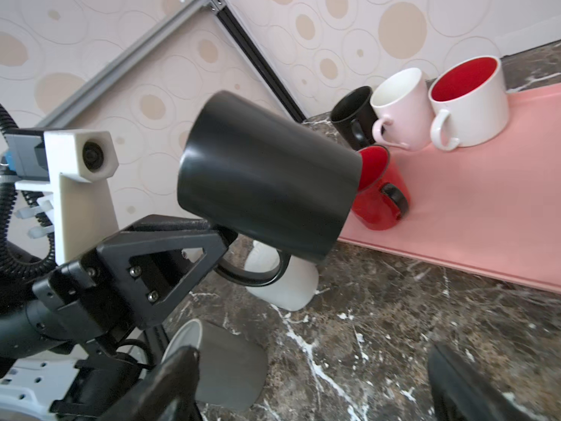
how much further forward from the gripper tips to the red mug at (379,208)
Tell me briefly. Approx. 24.5 cm.
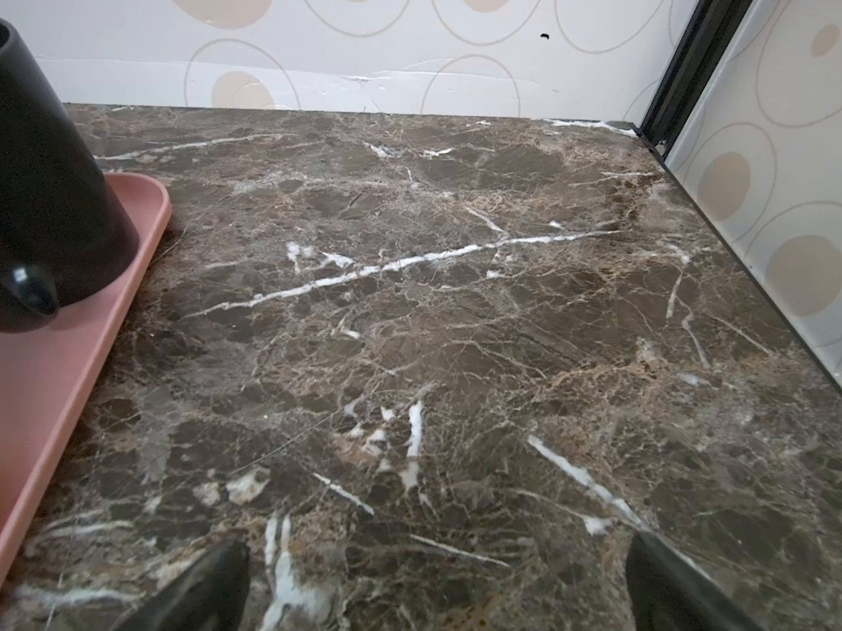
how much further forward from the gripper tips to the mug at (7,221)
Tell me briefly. Approx. 10.7 cm.
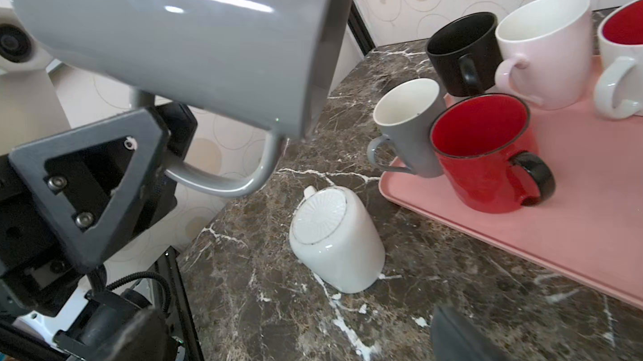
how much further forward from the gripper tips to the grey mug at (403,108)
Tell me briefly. Approx. 31.6 cm.
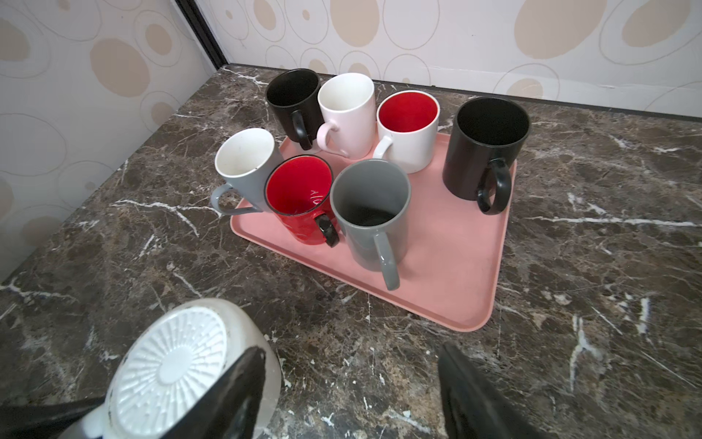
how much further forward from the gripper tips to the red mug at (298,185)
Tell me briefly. Approx. 26.5 cm.
